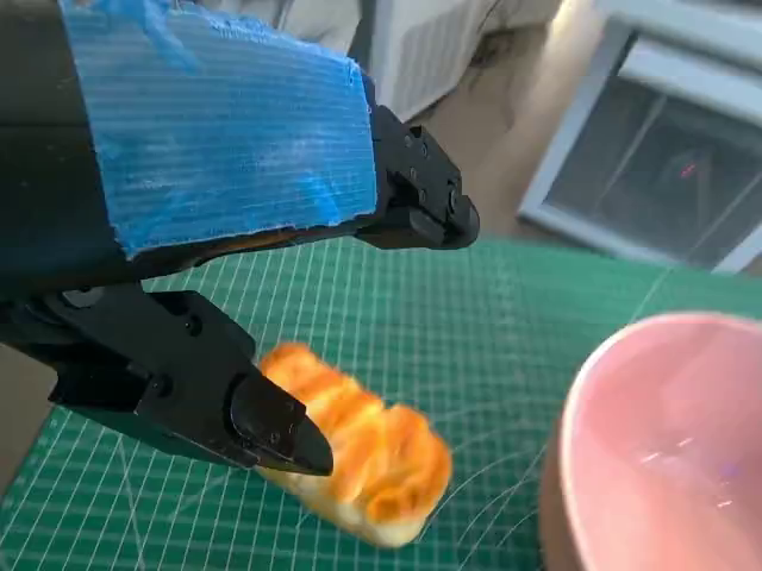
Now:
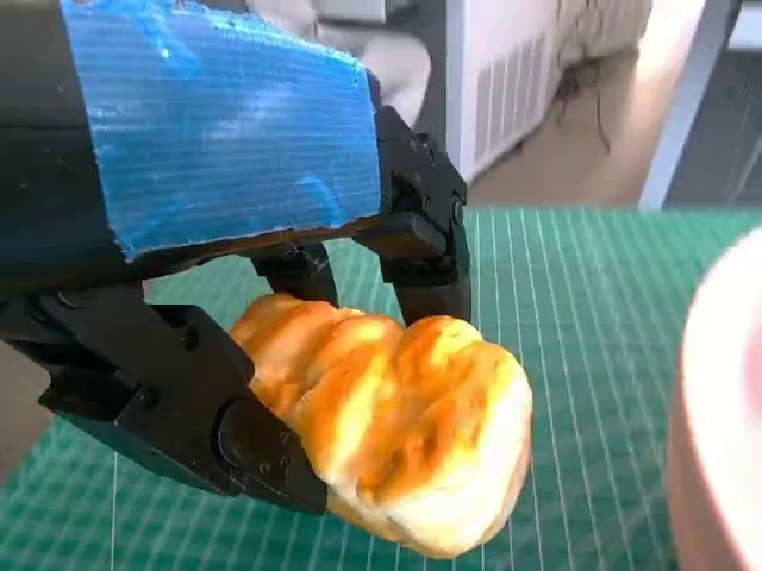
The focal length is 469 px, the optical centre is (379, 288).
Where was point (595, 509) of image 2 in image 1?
[486, 489]
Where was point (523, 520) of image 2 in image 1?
hidden
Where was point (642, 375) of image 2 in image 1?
[526, 387]
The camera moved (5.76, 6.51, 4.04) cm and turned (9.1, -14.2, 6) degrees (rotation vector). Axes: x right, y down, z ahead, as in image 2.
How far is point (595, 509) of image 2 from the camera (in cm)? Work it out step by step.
Same point in image 1: (486, 489)
Lens distortion: small
With the camera's turn undone = (486, 489) rotated by (-9.1, 14.2, -6) degrees = (666, 591)
Parallax in y = 591 - 509 = 82 px
Pixels from centre = 591 - 288 = 303 px
Depth = (focal length * move down - pixels from centre * move ahead) / parallax = (469 * 6.51 - 303 * 4.04) / 82 = (3053.19 - 1224.12) / 82 = 1829.07 / 82 = 22.3 cm
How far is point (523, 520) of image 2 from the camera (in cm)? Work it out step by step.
Same point in image 1: hidden, so can't triangulate
Depth ~ 21.9 cm
